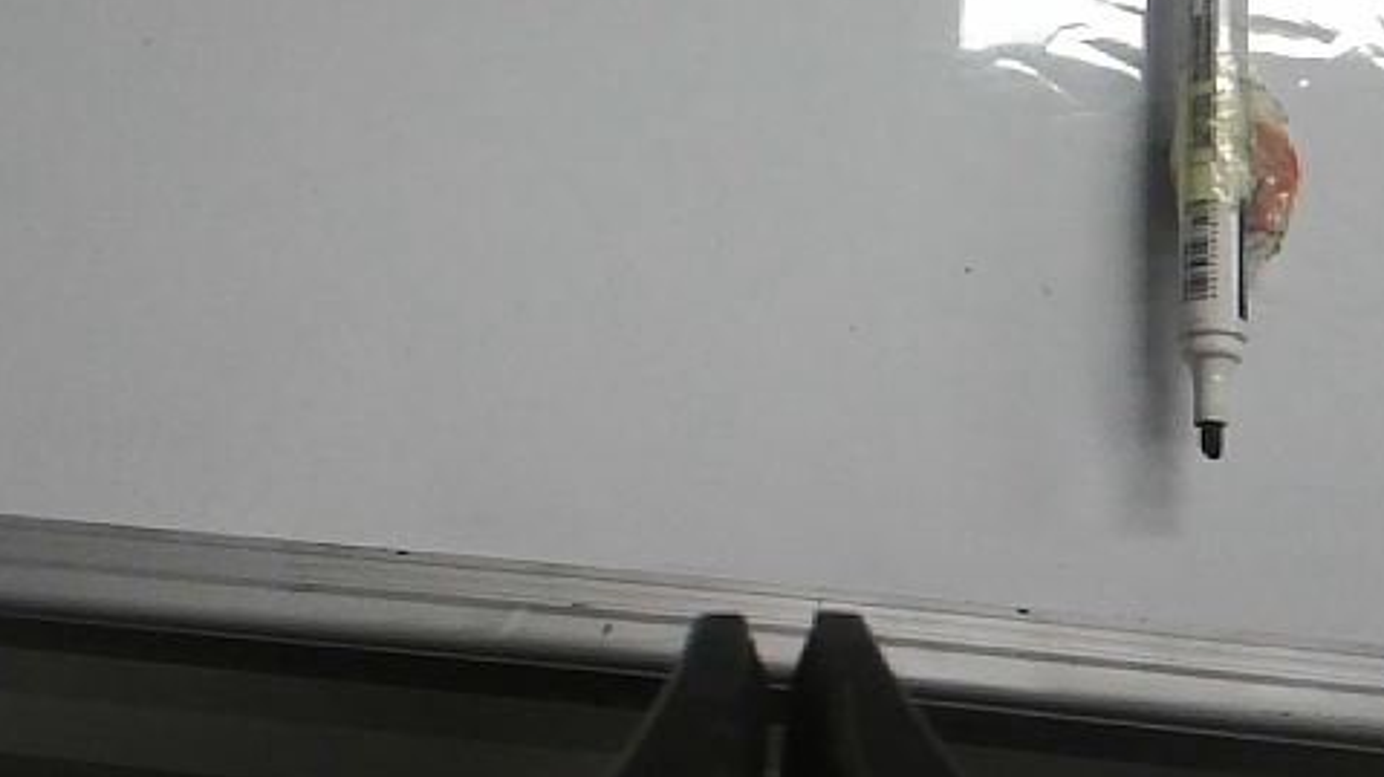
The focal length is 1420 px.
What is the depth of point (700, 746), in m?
0.089
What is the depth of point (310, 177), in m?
0.343
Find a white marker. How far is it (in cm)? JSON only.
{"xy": [1214, 96], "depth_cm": 32.0}
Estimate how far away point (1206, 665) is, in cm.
30.7
